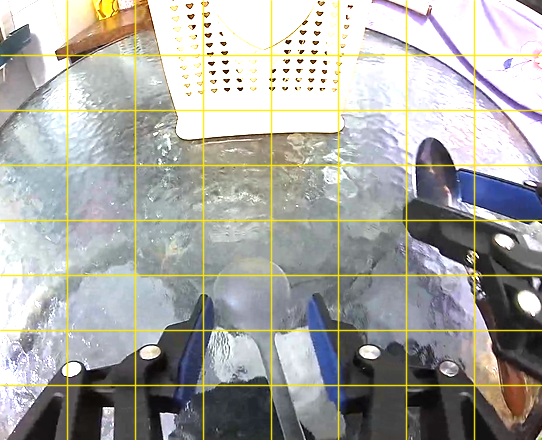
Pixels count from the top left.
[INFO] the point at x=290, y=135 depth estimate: 21cm
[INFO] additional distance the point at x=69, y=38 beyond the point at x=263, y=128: 32cm
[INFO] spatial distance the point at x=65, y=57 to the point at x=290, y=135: 76cm
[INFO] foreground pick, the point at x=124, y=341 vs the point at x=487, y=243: The point at x=487, y=243
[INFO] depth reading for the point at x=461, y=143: 23cm
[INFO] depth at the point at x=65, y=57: 50cm
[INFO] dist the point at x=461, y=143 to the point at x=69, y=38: 98cm
